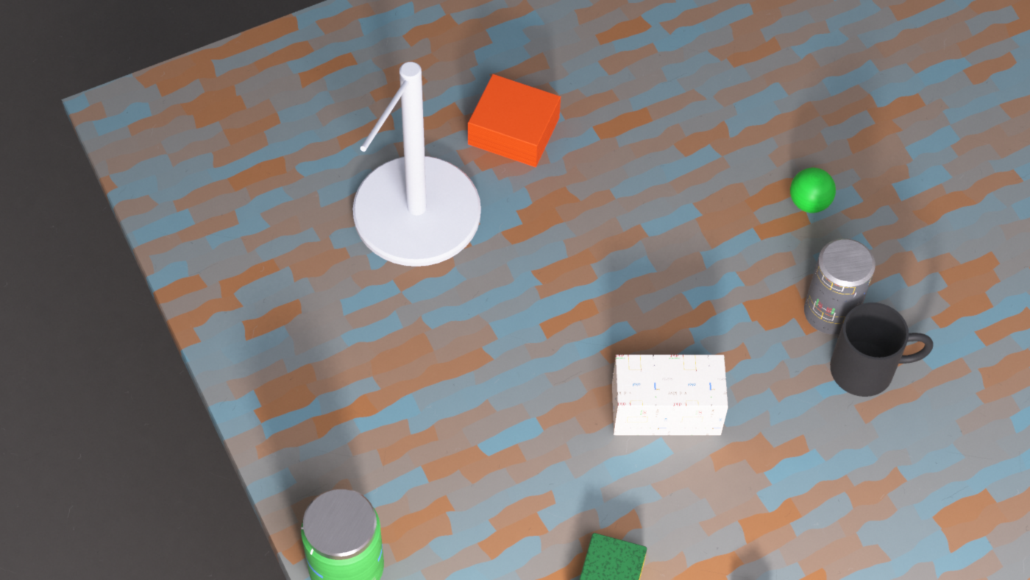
depth reading for the mug at (872, 349): 2.3 m
the jar at (342, 537) z-depth: 2.0 m
the box at (669, 394) distance to camera: 2.2 m
